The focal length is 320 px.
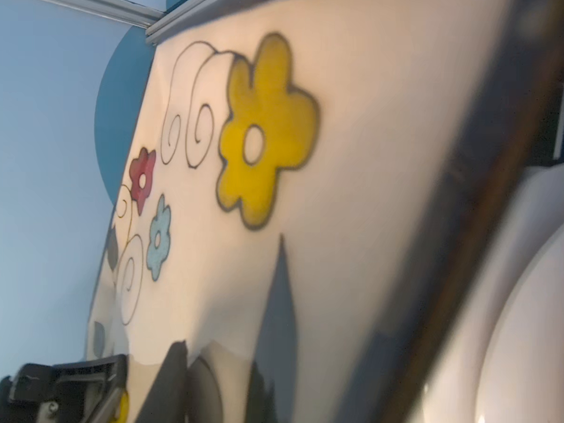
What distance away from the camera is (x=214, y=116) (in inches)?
4.70

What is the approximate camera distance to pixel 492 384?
0.17 metres

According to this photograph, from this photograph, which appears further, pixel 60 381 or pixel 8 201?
pixel 8 201

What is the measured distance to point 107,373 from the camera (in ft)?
0.53

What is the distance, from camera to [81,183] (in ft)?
2.02

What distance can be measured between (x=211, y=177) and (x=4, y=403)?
6.81 inches

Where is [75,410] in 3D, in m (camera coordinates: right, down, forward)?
(-0.111, 0.100, 0.164)

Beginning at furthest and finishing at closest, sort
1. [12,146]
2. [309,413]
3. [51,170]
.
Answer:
[51,170]
[12,146]
[309,413]

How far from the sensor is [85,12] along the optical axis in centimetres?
55.0

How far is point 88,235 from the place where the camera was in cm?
64.9

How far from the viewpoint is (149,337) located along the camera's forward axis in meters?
0.13

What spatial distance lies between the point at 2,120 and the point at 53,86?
0.370ft

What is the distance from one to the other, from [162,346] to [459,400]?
146 millimetres

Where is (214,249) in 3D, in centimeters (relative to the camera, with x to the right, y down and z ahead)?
(-2.4, 1.2, 11.1)

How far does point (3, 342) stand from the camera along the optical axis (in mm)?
571

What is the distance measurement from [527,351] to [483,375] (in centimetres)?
2.1

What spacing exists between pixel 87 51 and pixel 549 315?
2.438 feet

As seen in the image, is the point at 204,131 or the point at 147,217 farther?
the point at 147,217

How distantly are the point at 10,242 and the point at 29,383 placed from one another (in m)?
0.55

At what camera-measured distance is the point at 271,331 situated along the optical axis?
0.08 meters

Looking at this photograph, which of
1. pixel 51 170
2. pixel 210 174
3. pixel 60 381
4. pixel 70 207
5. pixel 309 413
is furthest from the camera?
pixel 70 207

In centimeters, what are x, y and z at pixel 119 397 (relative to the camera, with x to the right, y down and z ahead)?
(-7.6, 8.0, 14.4)

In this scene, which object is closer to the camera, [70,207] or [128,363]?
[128,363]
